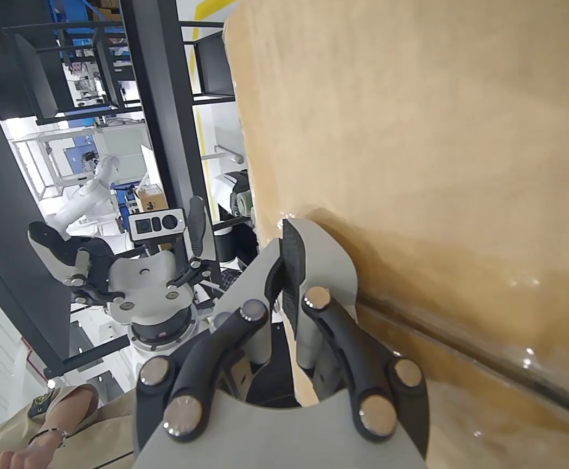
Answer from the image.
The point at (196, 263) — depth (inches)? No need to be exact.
about 9 in
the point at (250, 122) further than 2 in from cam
yes
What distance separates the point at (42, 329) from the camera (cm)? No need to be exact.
about 44 cm
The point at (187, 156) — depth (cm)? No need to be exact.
about 46 cm
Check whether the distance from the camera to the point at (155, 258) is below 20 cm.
no
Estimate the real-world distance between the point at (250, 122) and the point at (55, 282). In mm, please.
about 681 mm
